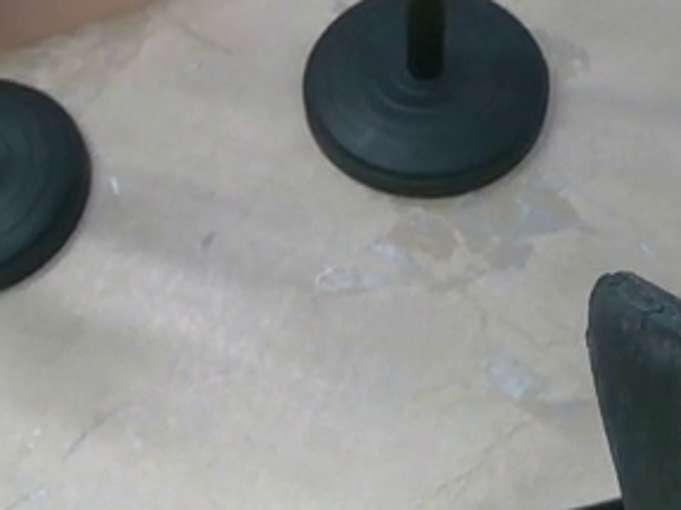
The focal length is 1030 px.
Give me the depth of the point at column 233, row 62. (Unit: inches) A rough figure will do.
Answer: 20
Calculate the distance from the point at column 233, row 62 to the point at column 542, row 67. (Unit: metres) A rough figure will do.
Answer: 0.15
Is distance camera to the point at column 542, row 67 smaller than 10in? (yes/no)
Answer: no
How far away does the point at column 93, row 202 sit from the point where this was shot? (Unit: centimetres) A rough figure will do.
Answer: 46
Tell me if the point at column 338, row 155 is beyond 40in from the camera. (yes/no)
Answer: no
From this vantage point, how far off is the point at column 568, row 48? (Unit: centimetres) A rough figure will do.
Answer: 49
